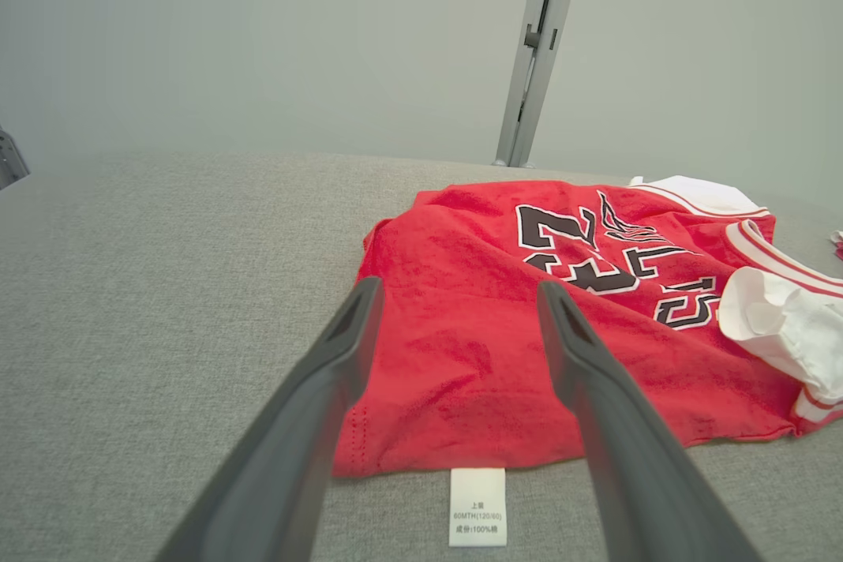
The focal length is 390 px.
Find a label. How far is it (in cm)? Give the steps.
Position in the image: (477, 505)
Edges: (449, 507), (506, 507)
Span in the image = 506 − 449 = 57 px
True span ≈ 2.6 cm
Depth = focal length × true span / span in the image = 390 × 2.6 / 57 = 17.8 cm
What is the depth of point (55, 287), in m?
0.230
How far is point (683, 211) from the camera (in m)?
0.374
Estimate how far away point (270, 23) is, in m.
0.645
